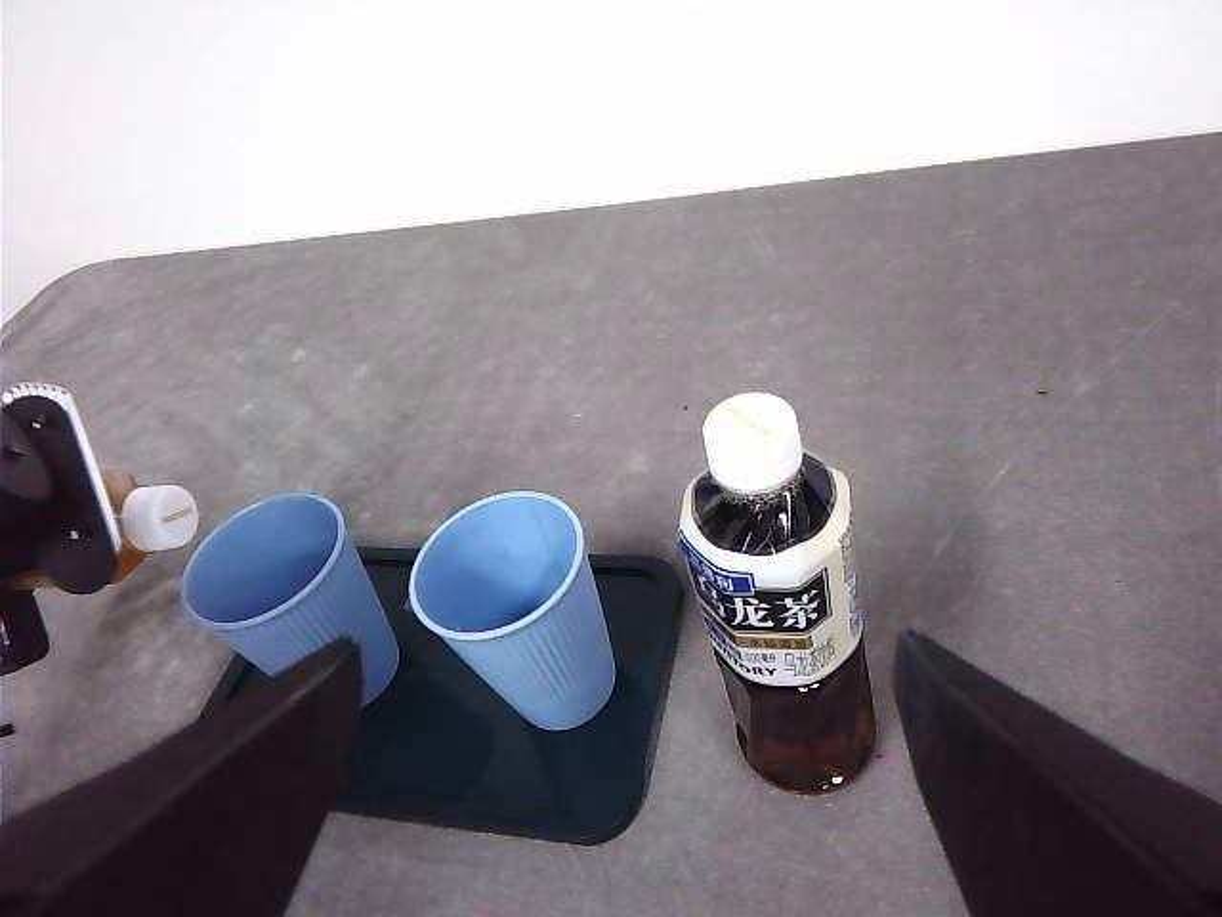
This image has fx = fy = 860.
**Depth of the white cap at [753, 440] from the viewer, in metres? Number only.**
0.269

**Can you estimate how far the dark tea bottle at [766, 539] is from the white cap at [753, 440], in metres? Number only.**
0.035

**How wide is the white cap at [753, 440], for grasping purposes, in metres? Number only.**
0.029

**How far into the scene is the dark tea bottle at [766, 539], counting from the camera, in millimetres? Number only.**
280

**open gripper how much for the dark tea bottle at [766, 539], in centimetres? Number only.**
5.5

